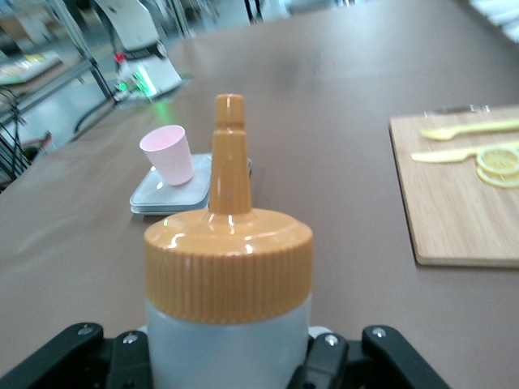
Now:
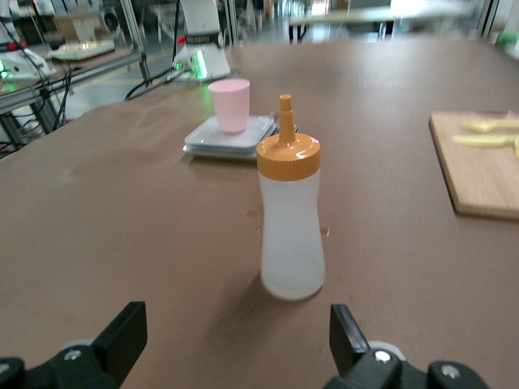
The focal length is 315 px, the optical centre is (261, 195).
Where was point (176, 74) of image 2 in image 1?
[123, 95]
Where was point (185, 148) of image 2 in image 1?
[132, 209]
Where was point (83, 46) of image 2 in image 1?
[25, 65]
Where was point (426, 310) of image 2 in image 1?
out of view
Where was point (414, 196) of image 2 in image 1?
[374, 244]
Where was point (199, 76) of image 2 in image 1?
[148, 93]
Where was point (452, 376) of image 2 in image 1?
on the gripper
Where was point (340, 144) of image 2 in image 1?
[297, 175]
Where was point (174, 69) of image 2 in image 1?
[120, 90]
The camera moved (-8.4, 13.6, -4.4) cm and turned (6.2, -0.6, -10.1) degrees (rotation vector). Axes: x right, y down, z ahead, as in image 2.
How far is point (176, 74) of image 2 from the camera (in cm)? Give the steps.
In image 1: (123, 95)
Lens distortion: small
Without the rotation = (123, 95) rotated by (-6.2, 0.6, 10.1) degrees = (147, 110)
Parallax in y = 110 - 74 = 36 px
Pixels from centre = 110 - 195 = -85 px
Depth = (focal length × move down - pixels from centre × move ahead) / parallax = (315 × 13.6 - (-85) × (-4.4)) / 36 = (4284 - 374) / 36 = 3910 / 36 = 108.6 cm
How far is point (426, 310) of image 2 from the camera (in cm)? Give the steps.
In image 1: out of view, so can't triangulate
Depth by eye ≈ 30.0 cm
